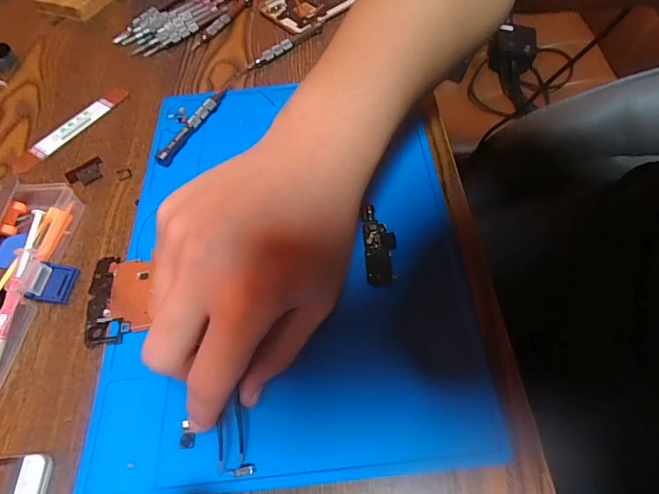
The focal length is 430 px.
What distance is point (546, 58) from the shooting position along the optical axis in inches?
32.60

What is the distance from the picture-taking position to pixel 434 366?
265mm

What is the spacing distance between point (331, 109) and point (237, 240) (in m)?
0.085

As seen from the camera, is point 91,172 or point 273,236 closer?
point 273,236

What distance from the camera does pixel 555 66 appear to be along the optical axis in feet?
2.709

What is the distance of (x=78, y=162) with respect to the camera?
372 mm

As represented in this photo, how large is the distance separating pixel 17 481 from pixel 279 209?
20.4cm

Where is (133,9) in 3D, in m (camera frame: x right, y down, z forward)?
(-0.237, -0.288, 0.522)

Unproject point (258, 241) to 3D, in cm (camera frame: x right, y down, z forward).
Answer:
(-3.0, -0.2, 18.3)

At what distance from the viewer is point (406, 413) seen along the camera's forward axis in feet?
0.820

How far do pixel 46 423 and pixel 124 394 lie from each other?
0.147 feet

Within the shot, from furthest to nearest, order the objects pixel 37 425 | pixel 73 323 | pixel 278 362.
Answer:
pixel 73 323, pixel 37 425, pixel 278 362

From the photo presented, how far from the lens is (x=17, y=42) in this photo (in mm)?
479

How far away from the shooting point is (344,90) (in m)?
0.222

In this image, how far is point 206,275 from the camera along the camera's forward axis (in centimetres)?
17.8

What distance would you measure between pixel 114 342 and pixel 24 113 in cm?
27.5

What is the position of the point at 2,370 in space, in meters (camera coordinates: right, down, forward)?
(-0.201, 0.076, 0.280)

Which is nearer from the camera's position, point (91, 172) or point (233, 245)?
point (233, 245)

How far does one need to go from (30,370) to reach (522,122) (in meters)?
0.605

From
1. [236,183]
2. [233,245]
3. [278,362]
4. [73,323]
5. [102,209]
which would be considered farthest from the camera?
[102,209]

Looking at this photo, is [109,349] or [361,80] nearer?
[361,80]

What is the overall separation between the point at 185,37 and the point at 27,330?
32.1cm

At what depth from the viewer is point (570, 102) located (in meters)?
0.576
